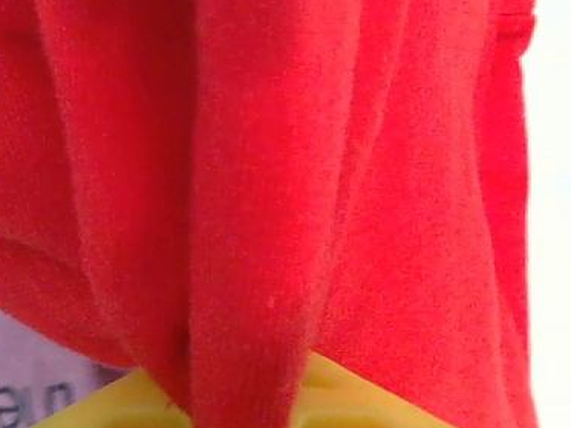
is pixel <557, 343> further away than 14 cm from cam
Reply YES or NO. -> YES
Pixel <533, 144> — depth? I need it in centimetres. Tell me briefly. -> From the viewpoint of this photo, pixel <533, 144> is 21.8 cm away.
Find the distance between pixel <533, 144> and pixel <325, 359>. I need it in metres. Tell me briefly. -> The Euclidean distance from pixel <533, 144> to pixel <325, 359> measures 0.160 m.
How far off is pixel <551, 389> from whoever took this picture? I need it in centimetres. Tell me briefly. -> The depth of pixel <551, 389> is 21.9 cm.
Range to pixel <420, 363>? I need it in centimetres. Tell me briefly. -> Pixel <420, 363> lies at roughly 12.3 cm from the camera.
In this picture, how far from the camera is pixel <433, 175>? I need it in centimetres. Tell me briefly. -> In camera coordinates, pixel <433, 175> has a depth of 12.4 cm.
